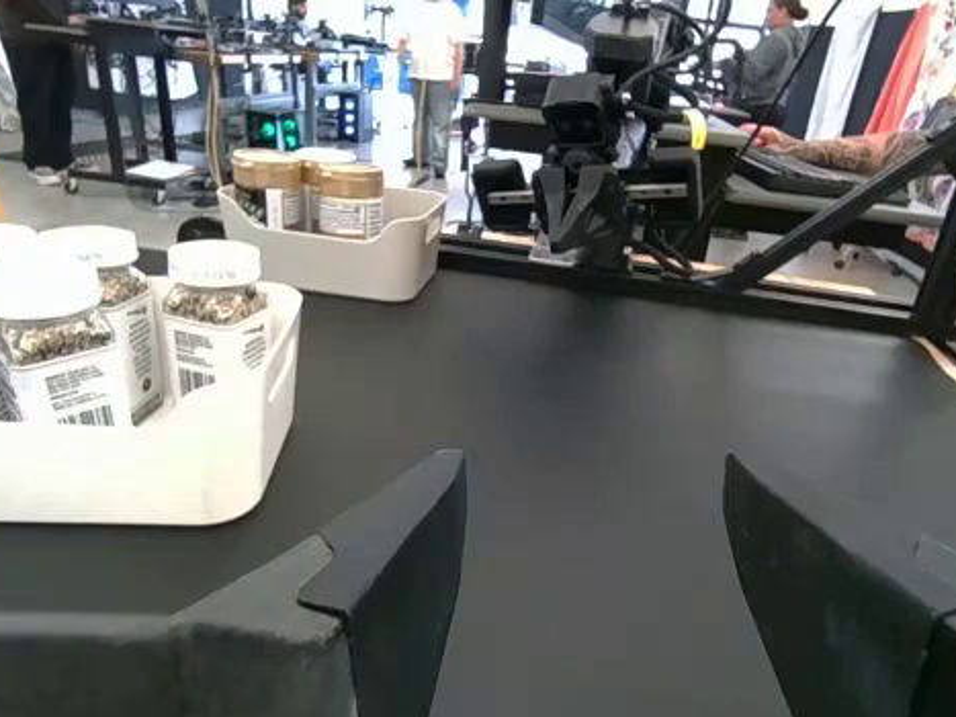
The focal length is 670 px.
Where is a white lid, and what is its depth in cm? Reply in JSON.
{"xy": [211, 265], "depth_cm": 33.6}
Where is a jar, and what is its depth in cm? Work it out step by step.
Position in the image: (267, 171)
Endpoints: (268, 150), (268, 226)
Apparent size = 226 - 150 = 76 px
True size ~ 6.8 cm
Depth = focal length * true size / apparent size = 670 * 6.8 / 76 = 59.9 cm
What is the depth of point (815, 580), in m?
0.078
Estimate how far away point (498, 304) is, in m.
0.643
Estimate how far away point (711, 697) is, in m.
0.264
